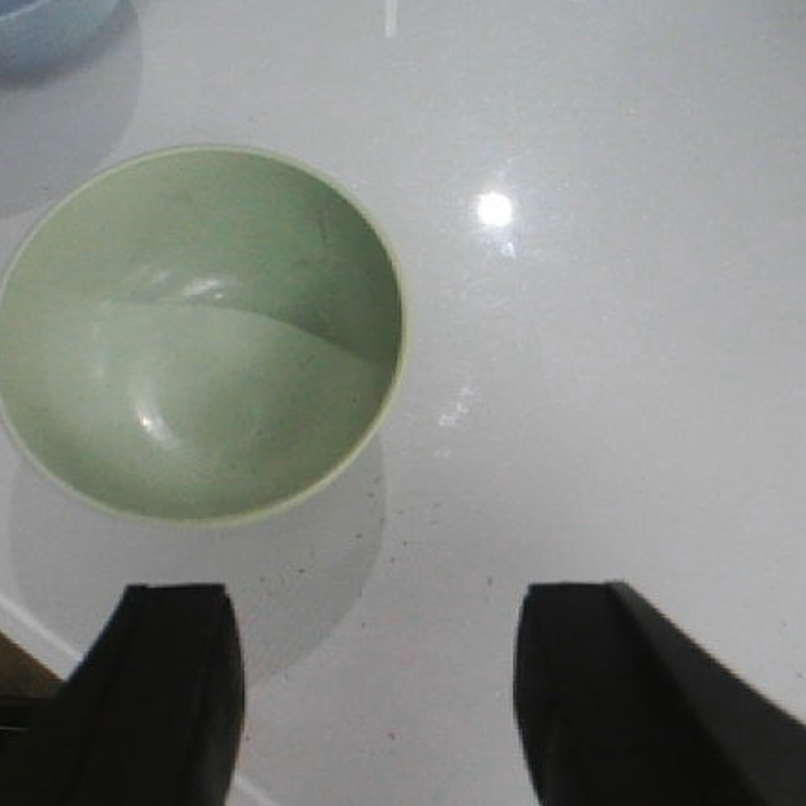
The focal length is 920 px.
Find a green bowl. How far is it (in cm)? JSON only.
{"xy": [198, 327], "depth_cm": 34.2}
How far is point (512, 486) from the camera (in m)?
0.333
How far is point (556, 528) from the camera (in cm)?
32.8
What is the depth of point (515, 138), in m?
0.384
